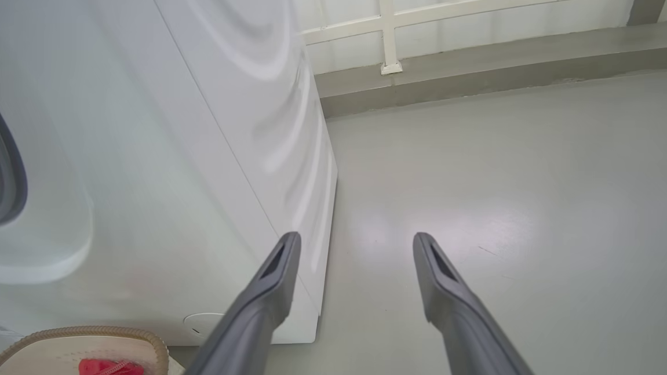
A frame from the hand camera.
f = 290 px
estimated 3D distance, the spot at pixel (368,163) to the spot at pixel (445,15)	24.0 in
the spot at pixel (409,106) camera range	40.2 in
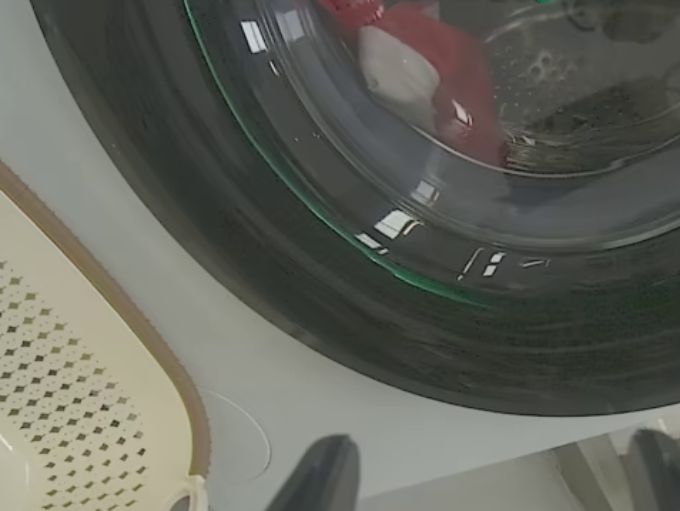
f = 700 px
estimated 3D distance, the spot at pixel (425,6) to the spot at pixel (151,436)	13.7 in
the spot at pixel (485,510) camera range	45.9 in
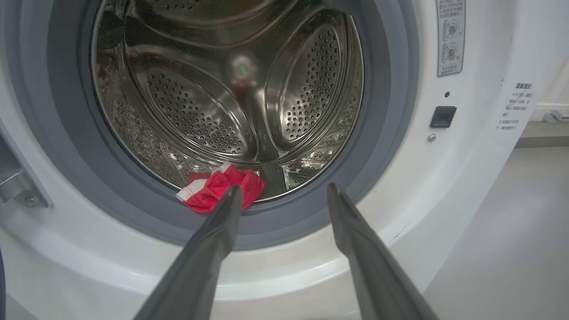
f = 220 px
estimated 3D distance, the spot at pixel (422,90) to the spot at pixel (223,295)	13.7 in
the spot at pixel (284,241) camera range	11.1 in
